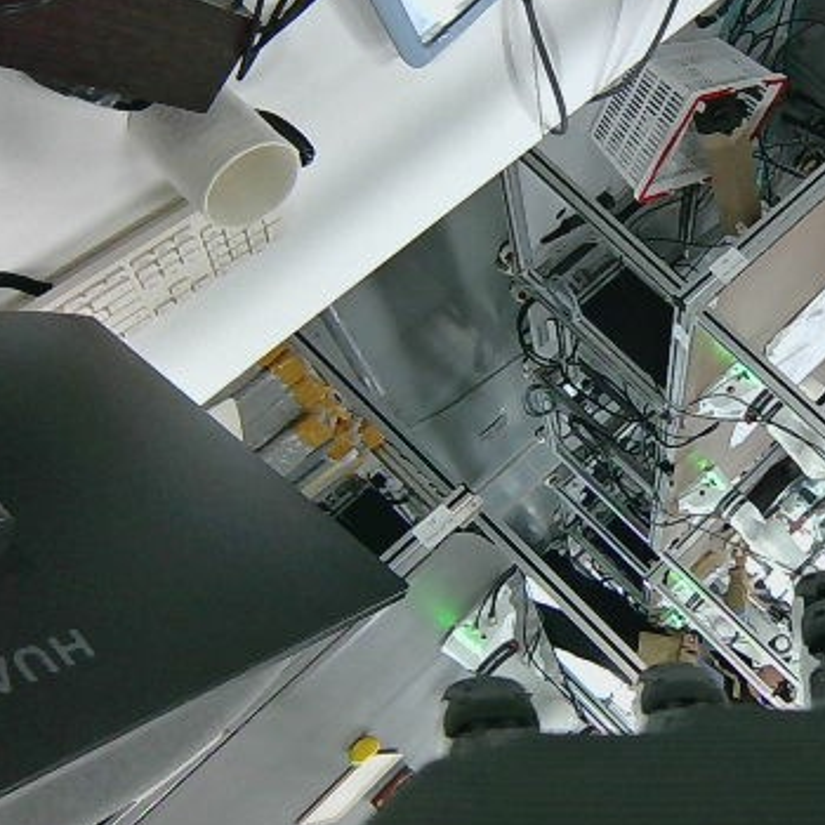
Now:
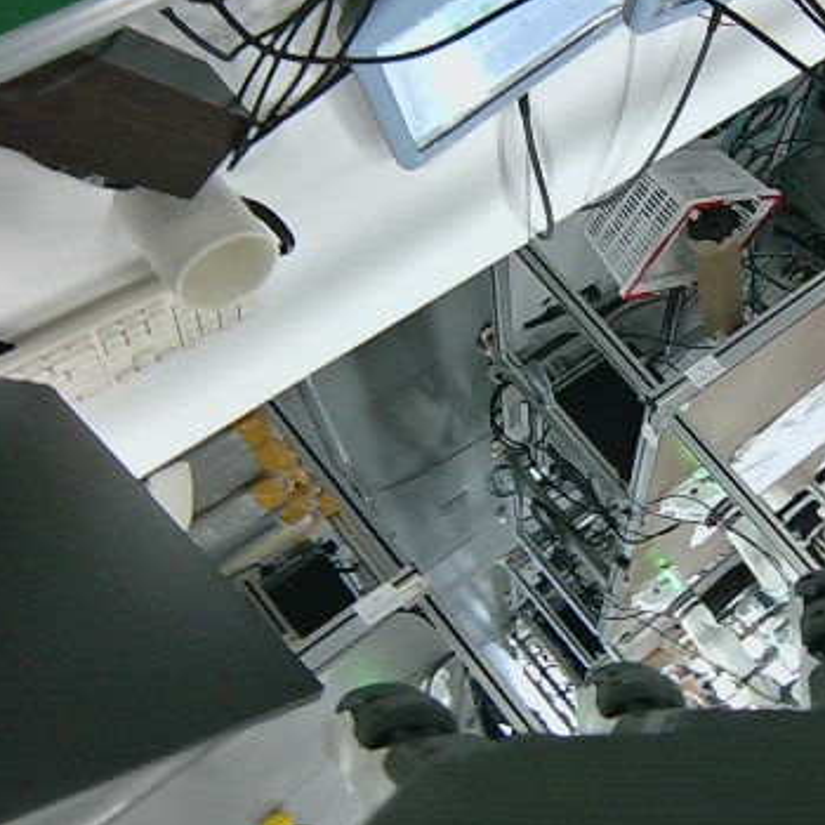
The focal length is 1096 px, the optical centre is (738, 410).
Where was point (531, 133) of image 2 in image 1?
[534, 20]
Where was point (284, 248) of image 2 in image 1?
[304, 158]
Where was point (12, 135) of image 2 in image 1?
[17, 54]
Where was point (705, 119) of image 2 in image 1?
out of view
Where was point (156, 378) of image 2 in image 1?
[194, 308]
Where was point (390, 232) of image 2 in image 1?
[405, 137]
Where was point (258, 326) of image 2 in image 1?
[286, 247]
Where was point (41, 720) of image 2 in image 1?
[140, 629]
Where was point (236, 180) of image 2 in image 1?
[248, 90]
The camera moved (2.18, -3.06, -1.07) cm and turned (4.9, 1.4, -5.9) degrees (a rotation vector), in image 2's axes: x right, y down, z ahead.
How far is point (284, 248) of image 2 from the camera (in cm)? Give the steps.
Match in image 1: (304, 158)
Lens distortion: small
With the camera's turn undone = (304, 158) rotated by (-4.9, -1.4, 5.9) degrees = (304, 209)
Parallax in y = 209 − 248 = -39 px
Pixels from centre = 209 − 410 = -201 px
Depth = (focal length × move down − pixels from centre × move ahead) ÷ parallax = (1096 × (-3.06) − (-201) × (-1.07)) ÷ (-39) = (-3353.76 − 215.07) ÷ (-39) = -3568.83 ÷ (-39) = 91.5 cm
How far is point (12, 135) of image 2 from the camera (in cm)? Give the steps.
Match in image 1: (17, 54)
Lens distortion: small
With the camera's turn undone = (17, 54) rotated by (-4.9, -1.4, 5.9) degrees = (33, 78)
Parallax in y = 78 − 135 = -57 px
Pixels from centre = 78 − 410 = -332 px
Depth = (focal length × move down − pixels from centre × move ahead) ÷ parallax = (1096 × (-3.06) − (-332) × (-1.07)) ÷ (-57) = (-3353.76 − 355.24) ÷ (-57) = -3709 ÷ (-57) = 65.1 cm
